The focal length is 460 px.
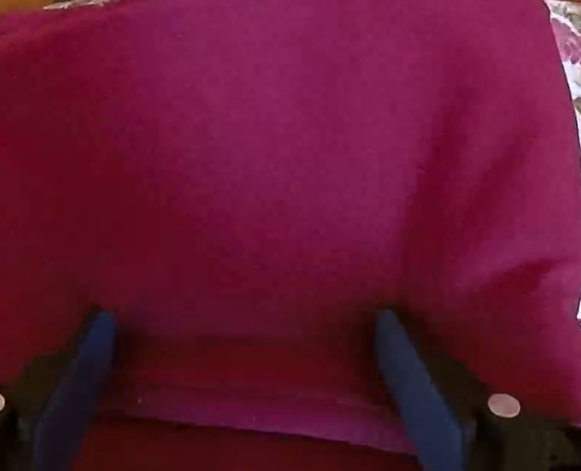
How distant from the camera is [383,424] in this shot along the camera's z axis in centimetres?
10.1

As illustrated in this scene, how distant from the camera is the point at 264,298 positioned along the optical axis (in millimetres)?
118

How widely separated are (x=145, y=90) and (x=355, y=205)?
7.0cm

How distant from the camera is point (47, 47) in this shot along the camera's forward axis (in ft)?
0.427

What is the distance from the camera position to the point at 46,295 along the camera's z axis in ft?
0.379

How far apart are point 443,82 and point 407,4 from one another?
30mm

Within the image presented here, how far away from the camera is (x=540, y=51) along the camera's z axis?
0.133 m

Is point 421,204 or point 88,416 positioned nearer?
point 88,416

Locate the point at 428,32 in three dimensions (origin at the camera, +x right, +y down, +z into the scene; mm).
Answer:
(45, -63, 131)

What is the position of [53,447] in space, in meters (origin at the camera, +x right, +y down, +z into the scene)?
(-0.042, 0.039, 0.069)

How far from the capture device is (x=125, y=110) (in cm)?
12.7

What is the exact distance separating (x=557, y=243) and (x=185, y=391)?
0.104 metres

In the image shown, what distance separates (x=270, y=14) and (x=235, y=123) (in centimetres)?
3.9

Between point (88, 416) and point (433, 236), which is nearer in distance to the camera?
point (88, 416)

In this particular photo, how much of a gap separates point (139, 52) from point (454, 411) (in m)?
0.129

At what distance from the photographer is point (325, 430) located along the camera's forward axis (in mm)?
101

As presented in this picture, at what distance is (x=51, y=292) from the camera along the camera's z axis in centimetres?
11.6

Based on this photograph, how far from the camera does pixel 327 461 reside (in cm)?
9.8

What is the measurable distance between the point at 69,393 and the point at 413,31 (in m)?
0.136

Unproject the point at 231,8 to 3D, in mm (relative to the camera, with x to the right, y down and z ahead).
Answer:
(-17, -71, 131)
